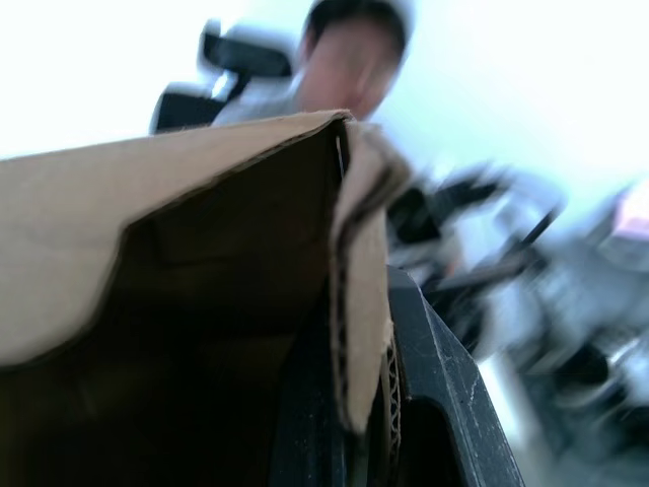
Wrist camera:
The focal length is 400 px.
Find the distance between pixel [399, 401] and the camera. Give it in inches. 2.4
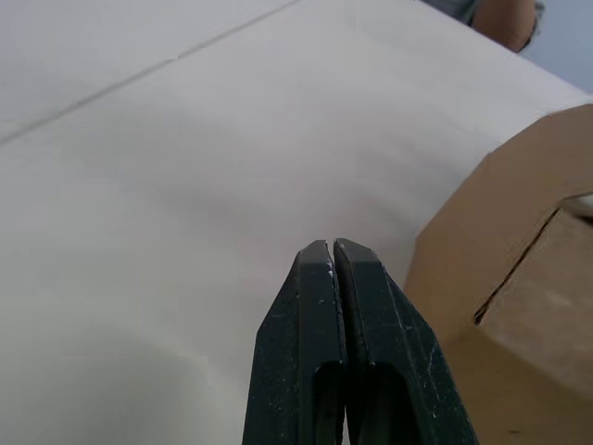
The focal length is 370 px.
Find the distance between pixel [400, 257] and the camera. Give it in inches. 7.7
